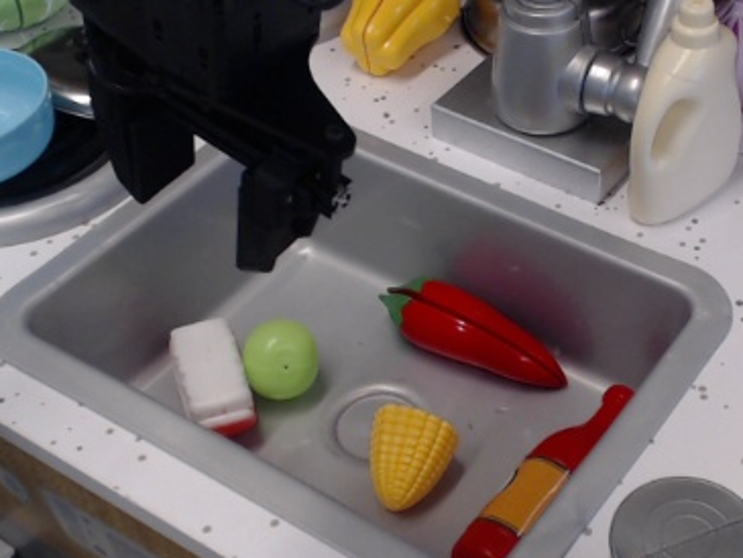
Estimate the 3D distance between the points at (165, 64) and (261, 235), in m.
0.057
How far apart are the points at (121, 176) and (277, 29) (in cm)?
8.4
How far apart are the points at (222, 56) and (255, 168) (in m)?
0.034
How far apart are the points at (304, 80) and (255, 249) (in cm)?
5.6
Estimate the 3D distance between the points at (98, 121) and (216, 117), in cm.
4.3
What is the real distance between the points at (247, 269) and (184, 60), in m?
0.074
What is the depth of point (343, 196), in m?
0.368
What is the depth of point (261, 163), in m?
0.358
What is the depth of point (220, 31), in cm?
33.5
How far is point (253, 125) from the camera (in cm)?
37.3
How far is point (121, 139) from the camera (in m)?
0.386
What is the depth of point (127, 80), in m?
0.375
